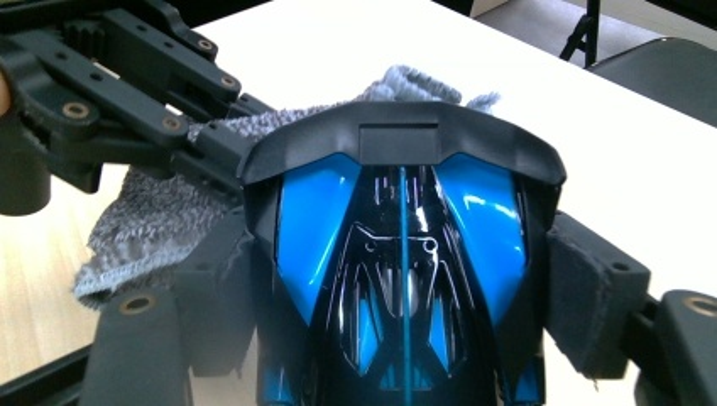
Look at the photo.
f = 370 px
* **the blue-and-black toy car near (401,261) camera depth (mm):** 73
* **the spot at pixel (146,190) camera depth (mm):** 129
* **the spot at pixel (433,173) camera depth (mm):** 74
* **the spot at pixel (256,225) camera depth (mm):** 75
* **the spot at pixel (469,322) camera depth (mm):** 73
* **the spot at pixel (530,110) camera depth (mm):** 329
